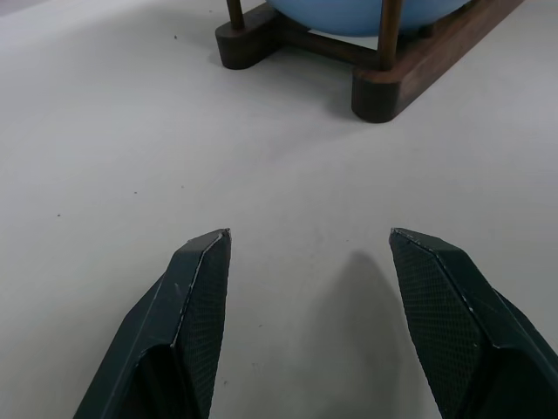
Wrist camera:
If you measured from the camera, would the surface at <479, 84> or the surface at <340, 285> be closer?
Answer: The surface at <340, 285>.
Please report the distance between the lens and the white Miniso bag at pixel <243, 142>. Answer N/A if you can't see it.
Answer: N/A
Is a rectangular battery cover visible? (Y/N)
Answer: N.
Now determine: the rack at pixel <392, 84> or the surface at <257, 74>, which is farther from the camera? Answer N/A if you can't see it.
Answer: The surface at <257, 74>.
